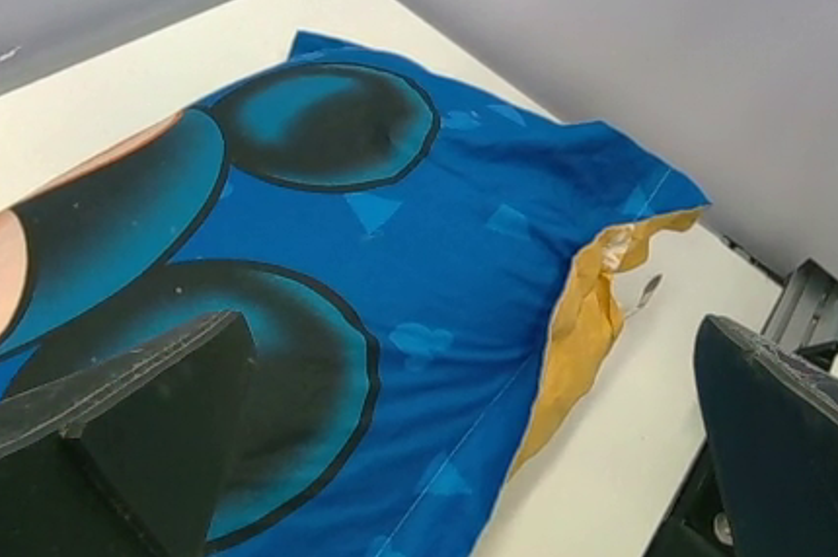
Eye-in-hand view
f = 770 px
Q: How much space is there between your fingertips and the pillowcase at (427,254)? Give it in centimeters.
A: 30.3
